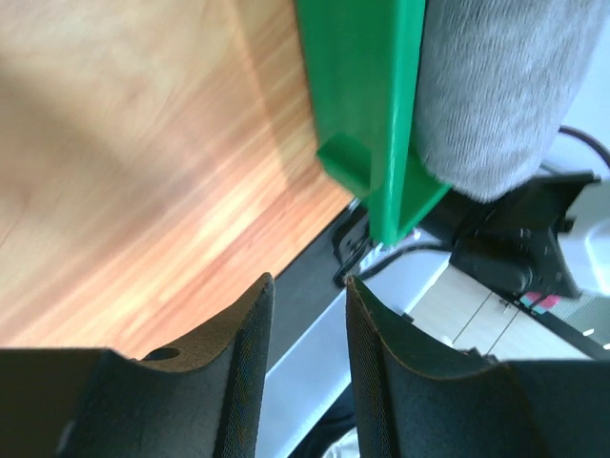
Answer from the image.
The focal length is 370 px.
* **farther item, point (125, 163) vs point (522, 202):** Point (522, 202).
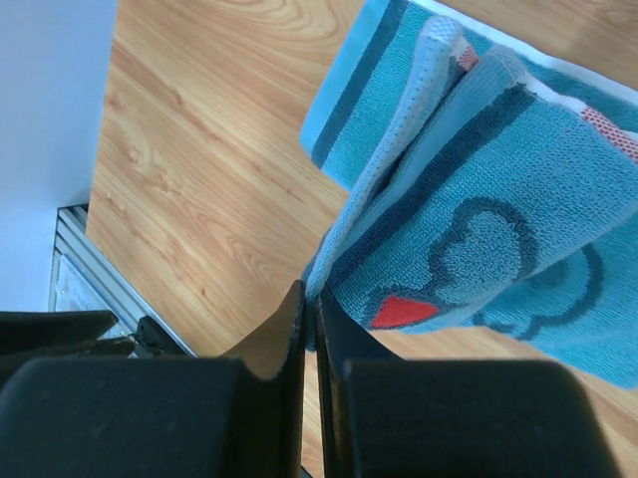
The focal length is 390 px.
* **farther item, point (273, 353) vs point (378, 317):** Point (378, 317).
